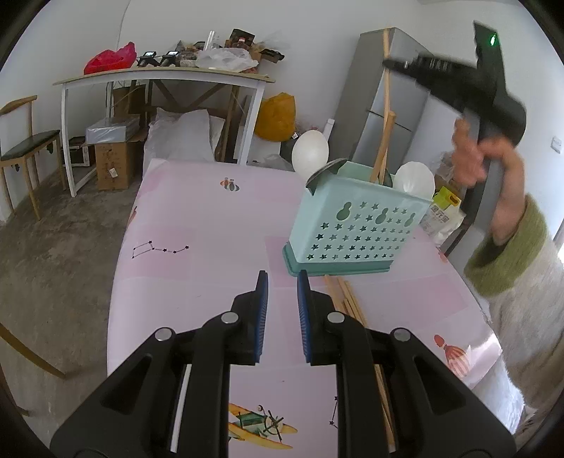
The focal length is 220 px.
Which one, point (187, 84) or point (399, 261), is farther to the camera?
point (187, 84)

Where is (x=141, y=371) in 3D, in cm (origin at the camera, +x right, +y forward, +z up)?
(-4.6, 4.6, -4.7)

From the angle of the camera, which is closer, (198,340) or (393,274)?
(198,340)

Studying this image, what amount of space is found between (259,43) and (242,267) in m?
1.980

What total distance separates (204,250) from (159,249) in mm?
61

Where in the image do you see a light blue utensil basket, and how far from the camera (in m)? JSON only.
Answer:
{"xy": [356, 225], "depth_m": 0.248}

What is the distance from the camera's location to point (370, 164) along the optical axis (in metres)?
1.870

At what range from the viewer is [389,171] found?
77.26 inches

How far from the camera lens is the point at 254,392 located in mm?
145

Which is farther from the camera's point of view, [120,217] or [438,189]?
[438,189]

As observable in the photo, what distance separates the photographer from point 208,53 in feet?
2.349

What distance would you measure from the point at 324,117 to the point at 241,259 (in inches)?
86.87

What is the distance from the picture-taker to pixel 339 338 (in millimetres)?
68

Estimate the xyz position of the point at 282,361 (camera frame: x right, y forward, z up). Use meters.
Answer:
(-0.001, 0.177, -0.132)

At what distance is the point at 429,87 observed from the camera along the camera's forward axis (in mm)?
178

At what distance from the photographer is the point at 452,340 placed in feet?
0.742

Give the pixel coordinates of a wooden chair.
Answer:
(25, 148)

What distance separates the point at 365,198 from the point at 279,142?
163.3 centimetres

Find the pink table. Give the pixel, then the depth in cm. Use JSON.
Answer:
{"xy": [211, 240], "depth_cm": 28.6}

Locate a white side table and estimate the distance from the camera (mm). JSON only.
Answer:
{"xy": [162, 75], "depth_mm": 646}

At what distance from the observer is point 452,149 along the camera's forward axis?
4.500 feet
